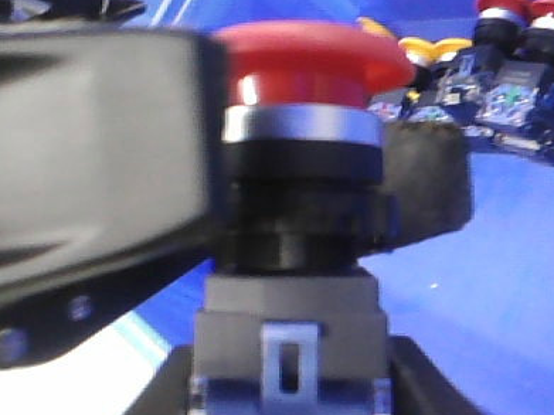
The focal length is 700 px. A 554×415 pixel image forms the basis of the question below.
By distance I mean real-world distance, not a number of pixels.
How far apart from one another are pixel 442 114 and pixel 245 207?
39.0cm

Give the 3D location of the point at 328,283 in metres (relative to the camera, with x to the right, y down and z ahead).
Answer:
(0.007, 0.011, 0.097)

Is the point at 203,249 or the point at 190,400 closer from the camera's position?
the point at 190,400

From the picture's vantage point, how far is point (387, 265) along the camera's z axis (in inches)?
19.19

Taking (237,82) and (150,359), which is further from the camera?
(150,359)

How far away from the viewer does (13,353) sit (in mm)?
116

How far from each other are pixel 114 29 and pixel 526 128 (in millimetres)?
343

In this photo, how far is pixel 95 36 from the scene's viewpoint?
8.3 cm

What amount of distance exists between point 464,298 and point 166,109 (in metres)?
0.375

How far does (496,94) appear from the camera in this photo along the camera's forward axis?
402 millimetres

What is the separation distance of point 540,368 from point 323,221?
12.33 inches

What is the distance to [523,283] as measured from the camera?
1.320 feet

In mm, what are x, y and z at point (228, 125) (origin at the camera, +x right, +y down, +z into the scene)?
(-7, -13, 107)

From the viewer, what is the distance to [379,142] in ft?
0.363

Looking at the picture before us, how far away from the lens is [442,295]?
1.448ft

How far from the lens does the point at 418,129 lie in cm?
14.3

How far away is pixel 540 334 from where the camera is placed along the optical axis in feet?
1.250

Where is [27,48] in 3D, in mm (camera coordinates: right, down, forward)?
(-30, -19, 84)

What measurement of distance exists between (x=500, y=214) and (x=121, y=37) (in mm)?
388

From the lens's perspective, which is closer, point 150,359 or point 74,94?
point 74,94

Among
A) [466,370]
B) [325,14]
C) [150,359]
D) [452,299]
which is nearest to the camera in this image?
[150,359]

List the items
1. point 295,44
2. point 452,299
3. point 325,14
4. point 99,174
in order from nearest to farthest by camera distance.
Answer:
point 99,174 → point 295,44 → point 452,299 → point 325,14

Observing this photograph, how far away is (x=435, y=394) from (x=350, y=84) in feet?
0.160
